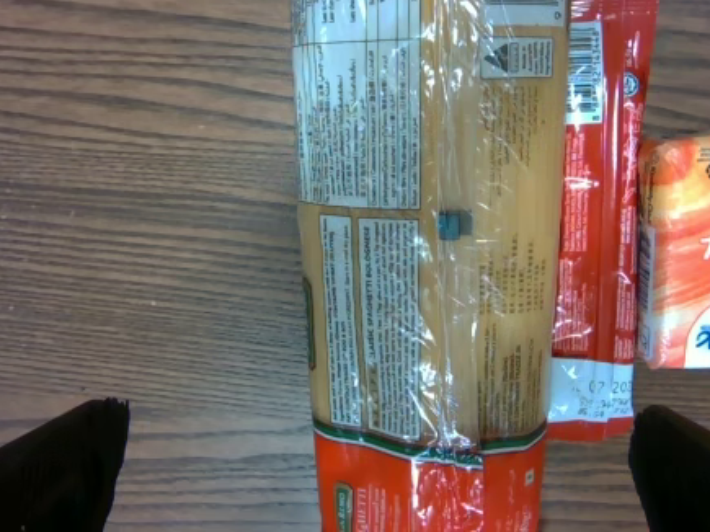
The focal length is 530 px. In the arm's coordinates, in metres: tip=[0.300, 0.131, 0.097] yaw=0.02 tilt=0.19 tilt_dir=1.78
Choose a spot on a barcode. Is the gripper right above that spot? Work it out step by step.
Barcode: at (586, 90)
Where the gripper would land: (390, 293)
Error right in the image ≈ 0.062 m
Error up in the image ≈ 0.062 m
Image right, in the arm's axes = (cos(yaw), sin(yaw)) = (cos(0.02), sin(0.02)) = (1.000, 0.020)
Image up, in the arm's axes = (-sin(yaw), cos(yaw)) = (-0.020, 1.000)
Move = error right × image right + error up × image up = 0.062 × (1.000, 0.020) + 0.062 × (-0.020, 1.000) = (0.061, 0.063) m
Target = tip + move = (0.300, 0.131) + (0.061, 0.063) = (0.361, 0.194) m
Length of the move = √(0.061² + 0.063²) = 0.088 m
Lined up (within 0.02 m)? 0.088 ≥ 0.02, so no
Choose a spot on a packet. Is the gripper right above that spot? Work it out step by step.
Packet: at (611, 15)
Where the gripper would land: (390, 293)
Error right in the image ≈ 0.069 m
Error up in the image ≈ 0.085 m
Image right, in the arm's axes = (cos(yaw), sin(yaw)) = (cos(0.02), sin(0.02)) = (1.000, 0.020)
Image up, in the arm's axes = (-sin(yaw), cos(yaw)) = (-0.020, 1.000)
Move = error right × image right + error up × image up = 0.069 × (1.000, 0.020) + 0.085 × (-0.020, 1.000) = (0.067, 0.086) m
Target = tip + move = (0.300, 0.131) + (0.067, 0.086) = (0.367, 0.217) m
Length of the move = √(0.067² + 0.086²) = 0.109 m
Lined up (within 0.02 m)? 0.109 ≥ 0.02, so no
